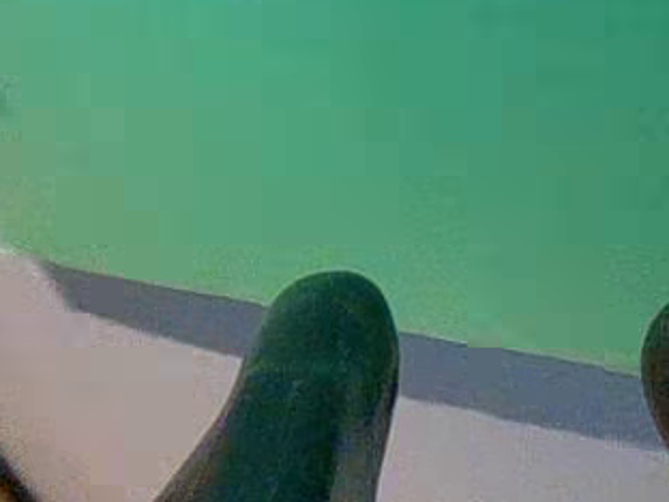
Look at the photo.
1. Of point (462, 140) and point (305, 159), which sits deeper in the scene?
Point (305, 159).
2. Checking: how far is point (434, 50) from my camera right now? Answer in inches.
9 in.
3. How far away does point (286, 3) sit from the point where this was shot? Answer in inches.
10 in.
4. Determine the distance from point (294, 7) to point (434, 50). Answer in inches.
2 in.
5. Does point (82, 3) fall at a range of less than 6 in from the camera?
No.
